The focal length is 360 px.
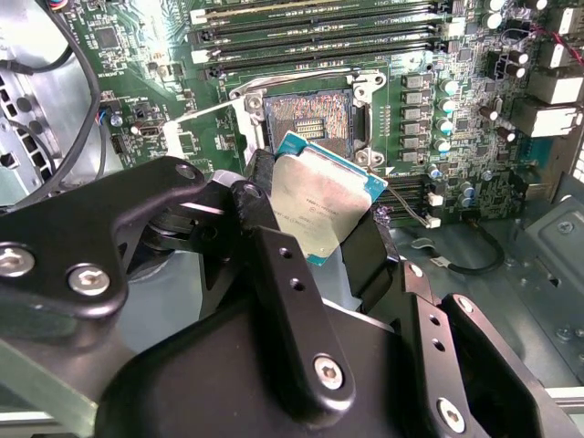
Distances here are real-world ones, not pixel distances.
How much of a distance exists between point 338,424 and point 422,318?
0.041 m

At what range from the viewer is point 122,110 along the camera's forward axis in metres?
0.249

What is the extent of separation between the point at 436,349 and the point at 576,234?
0.183 metres

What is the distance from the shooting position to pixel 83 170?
0.290 meters

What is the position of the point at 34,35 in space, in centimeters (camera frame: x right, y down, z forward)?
(-17.0, -12.0, 23.6)

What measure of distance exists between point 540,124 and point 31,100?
34.3cm

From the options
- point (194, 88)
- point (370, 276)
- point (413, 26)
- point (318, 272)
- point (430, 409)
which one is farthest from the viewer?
point (318, 272)

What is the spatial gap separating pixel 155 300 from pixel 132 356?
0.693 feet

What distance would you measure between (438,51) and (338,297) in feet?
0.558

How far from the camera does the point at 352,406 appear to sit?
6.7cm

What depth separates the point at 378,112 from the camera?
245mm

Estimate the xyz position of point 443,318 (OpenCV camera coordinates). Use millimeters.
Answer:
(41, 28, 97)

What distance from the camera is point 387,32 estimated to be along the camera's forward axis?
0.218 metres

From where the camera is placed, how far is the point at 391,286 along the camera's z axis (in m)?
0.116

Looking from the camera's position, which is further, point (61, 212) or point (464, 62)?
point (464, 62)

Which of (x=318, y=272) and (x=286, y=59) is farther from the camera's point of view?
(x=318, y=272)

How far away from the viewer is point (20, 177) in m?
0.189

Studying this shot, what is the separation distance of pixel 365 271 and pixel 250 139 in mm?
147

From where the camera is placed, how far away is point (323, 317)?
7.5 centimetres

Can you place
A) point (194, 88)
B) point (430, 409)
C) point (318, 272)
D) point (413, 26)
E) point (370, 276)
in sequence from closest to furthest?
point (430, 409), point (370, 276), point (413, 26), point (194, 88), point (318, 272)

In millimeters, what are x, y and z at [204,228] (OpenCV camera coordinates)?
(-27, 4, 112)

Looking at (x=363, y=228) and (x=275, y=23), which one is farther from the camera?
(x=275, y=23)

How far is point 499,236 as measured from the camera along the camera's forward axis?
275mm
